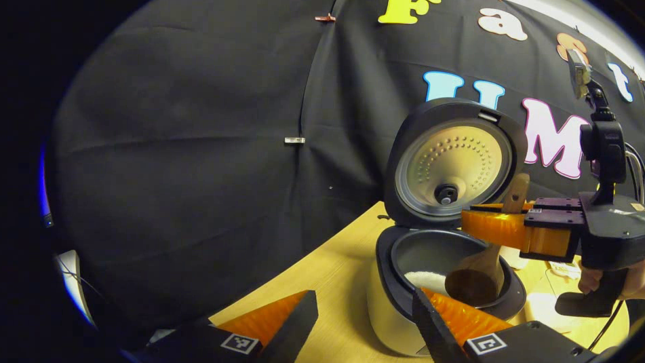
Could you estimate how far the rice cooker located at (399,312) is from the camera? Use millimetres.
Roughly 186 mm
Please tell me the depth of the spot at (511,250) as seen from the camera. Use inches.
Roughly 15.5 in
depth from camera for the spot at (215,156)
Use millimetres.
Roughly 670 mm
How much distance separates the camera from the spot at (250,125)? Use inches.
Roughly 29.7 in
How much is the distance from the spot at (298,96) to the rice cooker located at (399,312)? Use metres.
Roughly 0.943 m
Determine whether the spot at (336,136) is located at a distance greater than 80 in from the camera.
No
